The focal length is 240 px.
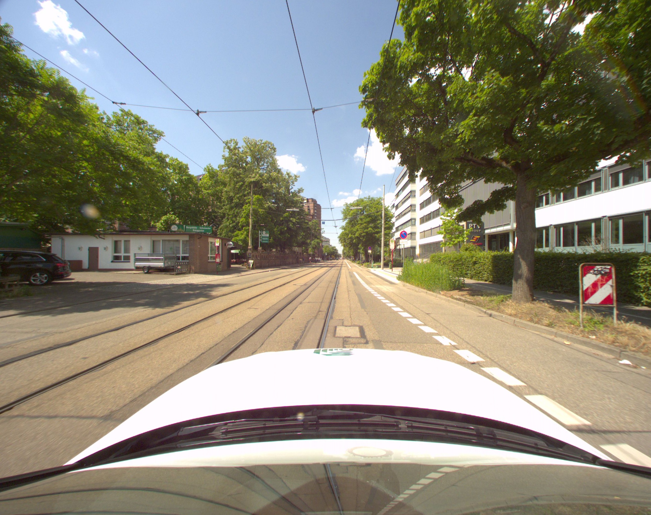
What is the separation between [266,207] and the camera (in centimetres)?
3894

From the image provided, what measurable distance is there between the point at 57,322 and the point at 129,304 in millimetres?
2304

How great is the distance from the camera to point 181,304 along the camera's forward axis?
26.4ft

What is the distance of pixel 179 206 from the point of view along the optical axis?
157ft

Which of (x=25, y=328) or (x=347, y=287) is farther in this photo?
(x=347, y=287)

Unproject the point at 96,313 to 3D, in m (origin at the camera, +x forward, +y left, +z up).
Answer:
(6.87, 6.60, -1.59)

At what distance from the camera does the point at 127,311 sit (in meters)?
6.99

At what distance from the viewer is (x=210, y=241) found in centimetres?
2338

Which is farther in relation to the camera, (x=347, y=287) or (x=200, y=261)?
(x=200, y=261)

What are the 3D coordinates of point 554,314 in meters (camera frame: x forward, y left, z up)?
(5.77, -5.31, -1.37)

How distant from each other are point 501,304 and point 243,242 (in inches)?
1294

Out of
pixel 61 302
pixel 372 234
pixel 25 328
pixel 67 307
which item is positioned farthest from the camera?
pixel 372 234

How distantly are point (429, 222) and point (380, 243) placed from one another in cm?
1451

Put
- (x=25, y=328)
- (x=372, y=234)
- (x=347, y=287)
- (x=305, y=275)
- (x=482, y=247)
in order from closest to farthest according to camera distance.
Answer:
(x=25, y=328)
(x=347, y=287)
(x=305, y=275)
(x=482, y=247)
(x=372, y=234)

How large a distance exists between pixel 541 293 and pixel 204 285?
1665 cm

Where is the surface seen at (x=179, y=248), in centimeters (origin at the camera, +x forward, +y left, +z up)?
(2084, 1291, 68)

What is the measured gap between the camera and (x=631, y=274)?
726 cm

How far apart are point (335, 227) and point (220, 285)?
20076 mm

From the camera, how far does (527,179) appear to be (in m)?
6.76

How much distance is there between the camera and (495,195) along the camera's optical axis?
10.0 m

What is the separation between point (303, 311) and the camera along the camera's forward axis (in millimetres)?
7101

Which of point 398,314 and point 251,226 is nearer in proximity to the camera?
point 398,314

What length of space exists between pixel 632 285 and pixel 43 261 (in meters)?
23.4
